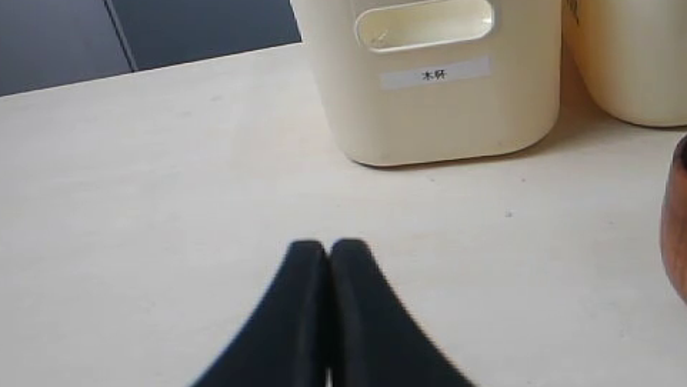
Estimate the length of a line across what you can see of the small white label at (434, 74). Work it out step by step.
Real span ≈ 7.0 cm
Edge pixels: (382, 83), (490, 65)
Apparent span = √((490 − 382)² + (83 − 65)²) = 109 px
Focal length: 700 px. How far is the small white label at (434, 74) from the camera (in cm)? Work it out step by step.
Distance from the camera = focal length × real span ÷ apparent span = 700 × 7.0 ÷ 109 = 45.0 cm
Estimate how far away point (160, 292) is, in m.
0.440
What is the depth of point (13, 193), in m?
0.583
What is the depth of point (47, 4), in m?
1.058
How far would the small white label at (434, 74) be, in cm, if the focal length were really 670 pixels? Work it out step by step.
Distance from the camera = focal length × real span ÷ apparent span = 670 × 7.0 ÷ 109 = 43.0 cm
